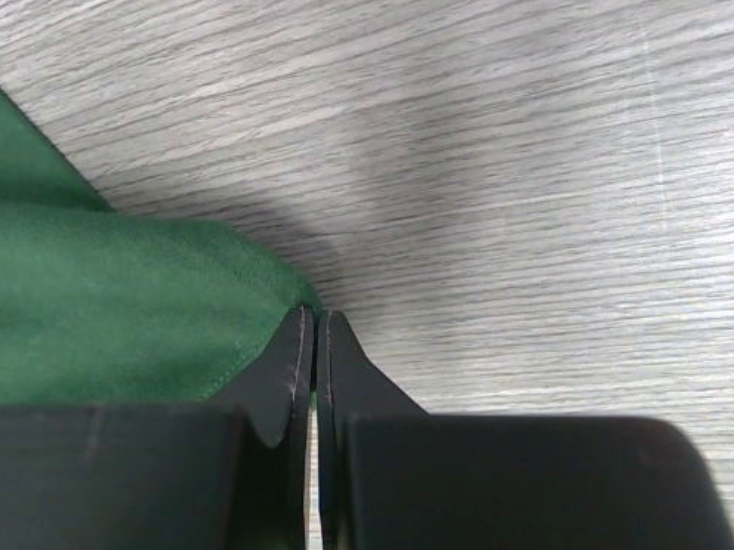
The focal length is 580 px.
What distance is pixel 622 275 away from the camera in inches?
5.76

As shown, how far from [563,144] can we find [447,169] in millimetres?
28

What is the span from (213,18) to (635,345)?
5.42 inches

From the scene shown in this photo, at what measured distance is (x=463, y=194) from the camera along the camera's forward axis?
0.148 m

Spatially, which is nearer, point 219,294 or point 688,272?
point 688,272

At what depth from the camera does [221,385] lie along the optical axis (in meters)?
0.187

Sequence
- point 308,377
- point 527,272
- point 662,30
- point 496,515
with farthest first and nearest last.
1. point 527,272
2. point 662,30
3. point 308,377
4. point 496,515

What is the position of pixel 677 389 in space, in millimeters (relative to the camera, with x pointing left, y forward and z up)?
(-79, 153, -29)

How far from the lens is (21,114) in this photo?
0.561 ft

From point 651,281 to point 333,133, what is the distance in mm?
87

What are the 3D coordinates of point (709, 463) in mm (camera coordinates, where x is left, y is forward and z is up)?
(-89, 157, -49)

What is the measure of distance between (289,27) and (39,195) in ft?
0.327

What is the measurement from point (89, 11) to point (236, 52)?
0.046 m

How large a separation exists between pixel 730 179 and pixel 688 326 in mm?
36

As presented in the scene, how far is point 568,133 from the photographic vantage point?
0.138 m

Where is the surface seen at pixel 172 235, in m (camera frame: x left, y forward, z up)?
(0.057, 0.166, 0.012)

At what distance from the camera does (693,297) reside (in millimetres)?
144

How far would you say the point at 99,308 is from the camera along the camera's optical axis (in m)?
0.184

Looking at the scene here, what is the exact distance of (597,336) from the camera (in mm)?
153

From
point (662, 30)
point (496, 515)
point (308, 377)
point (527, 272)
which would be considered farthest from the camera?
point (527, 272)

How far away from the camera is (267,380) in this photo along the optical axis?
94 mm

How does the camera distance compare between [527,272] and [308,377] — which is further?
[527,272]

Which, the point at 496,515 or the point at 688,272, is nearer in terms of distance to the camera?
the point at 496,515
